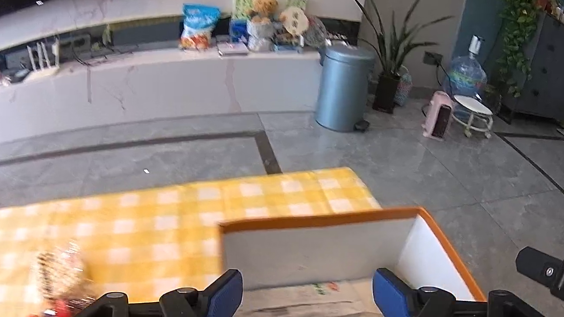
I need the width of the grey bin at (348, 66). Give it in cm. 22.5 centimetres
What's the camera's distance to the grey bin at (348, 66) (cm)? 136.7 centimetres
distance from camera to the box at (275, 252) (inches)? 12.3 inches
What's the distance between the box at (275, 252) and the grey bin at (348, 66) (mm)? 1252 millimetres
